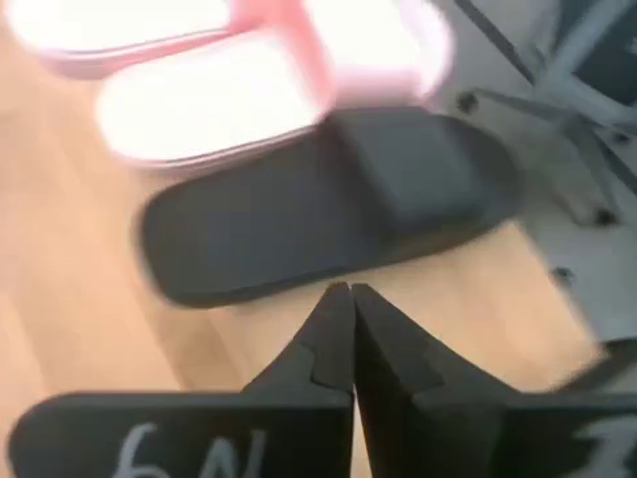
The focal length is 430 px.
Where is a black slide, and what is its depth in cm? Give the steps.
Location: (328, 211)
Edge pixels: (139, 244), (506, 151)
Size in pixels = sqrt((506 - 139)^2 + (244 - 151)^2) = 379 px
Real size: about 22.9 cm
Distance from the camera = focal length * real size / size in pixels = 430 * 22.9 / 379 = 26.0 cm
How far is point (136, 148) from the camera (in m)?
0.252
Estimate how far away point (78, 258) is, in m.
0.401
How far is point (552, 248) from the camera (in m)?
1.434
